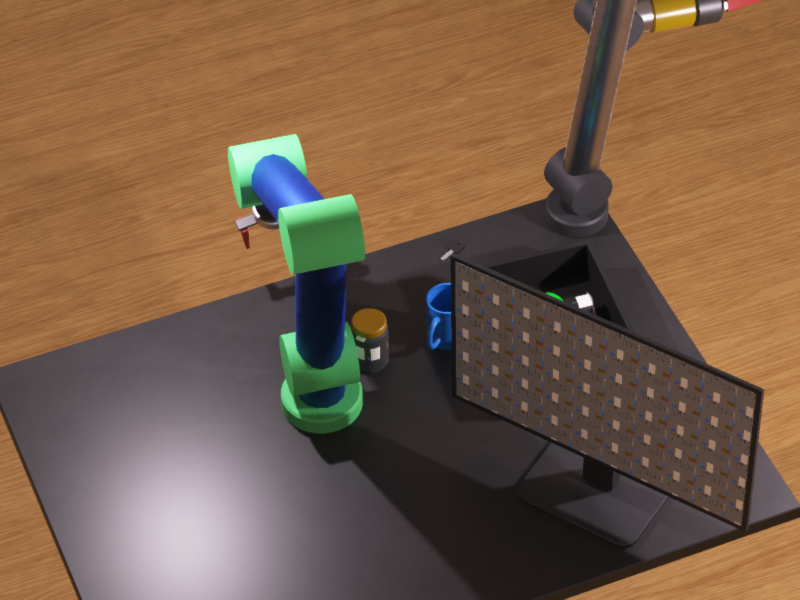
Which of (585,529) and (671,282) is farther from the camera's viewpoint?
(671,282)

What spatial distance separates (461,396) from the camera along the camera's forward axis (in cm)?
458.6

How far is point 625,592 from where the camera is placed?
5.499 meters

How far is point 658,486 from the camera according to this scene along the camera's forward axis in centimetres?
444.6

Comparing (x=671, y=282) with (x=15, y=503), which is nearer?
(x=15, y=503)

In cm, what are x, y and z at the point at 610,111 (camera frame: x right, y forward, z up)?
(36.2, 479.1, 32.4)

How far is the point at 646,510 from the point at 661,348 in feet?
1.312

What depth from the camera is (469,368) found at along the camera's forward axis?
452.3 cm

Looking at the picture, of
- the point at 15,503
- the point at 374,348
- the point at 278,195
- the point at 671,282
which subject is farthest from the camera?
the point at 671,282

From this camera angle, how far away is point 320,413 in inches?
182.47

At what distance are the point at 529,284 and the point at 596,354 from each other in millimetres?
567

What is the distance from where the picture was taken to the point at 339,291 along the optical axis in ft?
14.369

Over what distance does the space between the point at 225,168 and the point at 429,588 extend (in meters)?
2.103

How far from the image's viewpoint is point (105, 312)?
6041mm

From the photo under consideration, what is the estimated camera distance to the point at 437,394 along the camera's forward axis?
4.704 metres

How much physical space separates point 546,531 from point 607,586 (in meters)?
1.043

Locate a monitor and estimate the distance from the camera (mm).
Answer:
(602, 409), 4396 mm

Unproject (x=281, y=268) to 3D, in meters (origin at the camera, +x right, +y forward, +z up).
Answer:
(-0.260, 6.120, 0.069)
